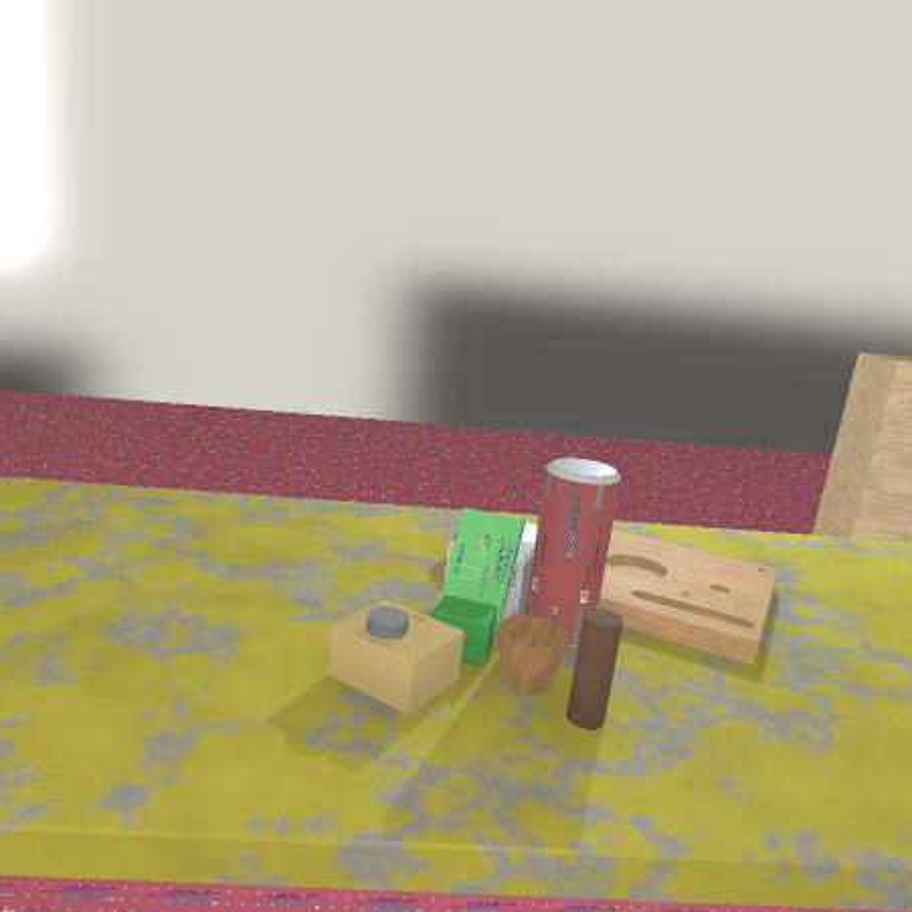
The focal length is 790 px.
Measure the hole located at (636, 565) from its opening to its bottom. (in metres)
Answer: 0.008 meters
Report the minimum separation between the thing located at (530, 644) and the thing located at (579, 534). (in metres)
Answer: 0.037 meters
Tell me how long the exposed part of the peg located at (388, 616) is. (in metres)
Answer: 0.009 meters
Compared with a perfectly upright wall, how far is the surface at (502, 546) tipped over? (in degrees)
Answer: 25 degrees
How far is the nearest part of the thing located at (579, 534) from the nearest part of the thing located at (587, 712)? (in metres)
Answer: 0.076 meters
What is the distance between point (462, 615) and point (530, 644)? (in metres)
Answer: 0.051 meters
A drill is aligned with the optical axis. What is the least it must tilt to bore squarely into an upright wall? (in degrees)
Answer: 14 degrees
